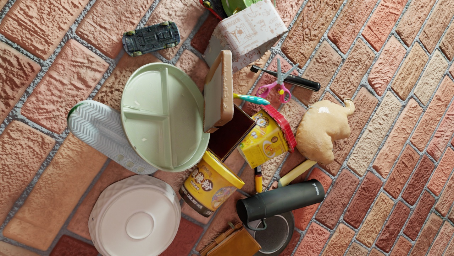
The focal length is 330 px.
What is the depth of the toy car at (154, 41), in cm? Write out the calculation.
Opposite edges: (123, 46), (179, 31)
True span across the line of sight: about 12.1 cm
Span in pixels = sqrt((179 - 123)^2 + (46 - 31)^2) = 58 px
Distance = focal length * true span / span in pixels = 330 * 12.1 / 58 = 68.8 cm
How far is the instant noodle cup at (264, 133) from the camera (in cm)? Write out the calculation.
Opposite edges: (237, 148), (289, 124)
True span across the line of sight: about 13.8 cm
Span in pixels = sqrt((289 - 237)^2 + (148 - 124)^2) = 57 px
Distance = focal length * true span / span in pixels = 330 * 13.8 / 57 = 79.9 cm
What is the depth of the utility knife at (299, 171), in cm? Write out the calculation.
Opposite edges: (277, 187), (313, 160)
True span across the line of sight: about 12.7 cm
Span in pixels = sqrt((313 - 277)^2 + (187 - 160)^2) = 45 px
Distance = focal length * true span / span in pixels = 330 * 12.7 / 45 = 93.1 cm
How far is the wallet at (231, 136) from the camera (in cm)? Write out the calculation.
Opposite edges: (246, 113), (213, 153)
True span across the line of sight: about 12.1 cm
Span in pixels = sqrt((246 - 213)^2 + (153 - 113)^2) = 52 px
Distance = focal length * true span / span in pixels = 330 * 12.1 / 52 = 76.8 cm
